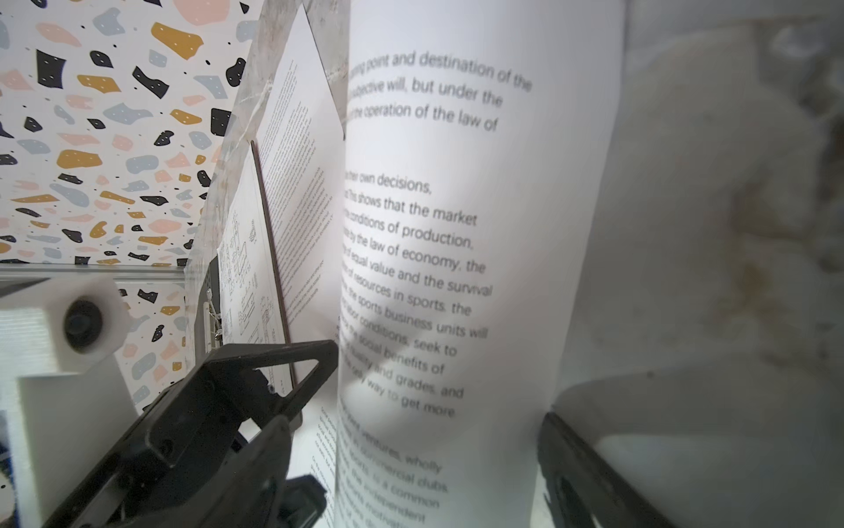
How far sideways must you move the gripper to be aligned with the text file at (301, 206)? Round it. Around 9 cm left.
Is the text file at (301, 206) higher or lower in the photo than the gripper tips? In the photo, the text file at (301, 206) appears higher than the gripper tips.
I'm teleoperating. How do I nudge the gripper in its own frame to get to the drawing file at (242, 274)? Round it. Shift 21 cm left, 9 cm down and 26 cm forward.
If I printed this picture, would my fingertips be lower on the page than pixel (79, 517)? No.
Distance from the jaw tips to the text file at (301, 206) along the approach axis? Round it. Still 18 cm.
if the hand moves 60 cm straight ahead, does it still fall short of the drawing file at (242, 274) No.
